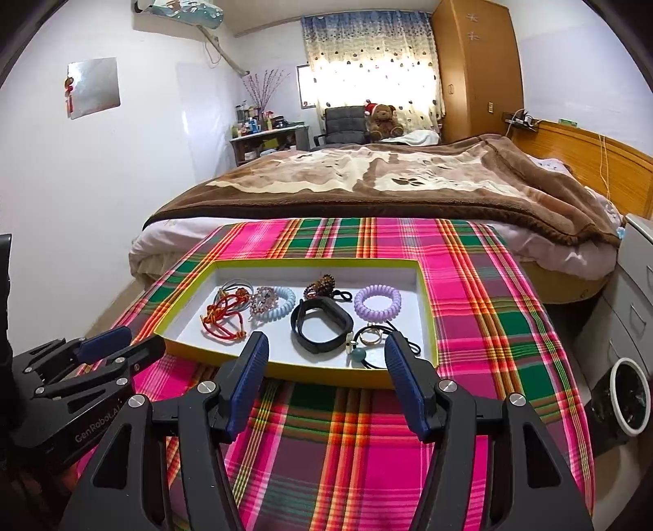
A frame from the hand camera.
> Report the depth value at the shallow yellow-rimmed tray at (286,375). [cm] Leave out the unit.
19.8
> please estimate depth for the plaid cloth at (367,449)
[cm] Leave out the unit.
14.8
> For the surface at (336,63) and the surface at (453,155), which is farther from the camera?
surface at (336,63)
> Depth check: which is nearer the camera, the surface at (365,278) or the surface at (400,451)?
surface at (400,451)
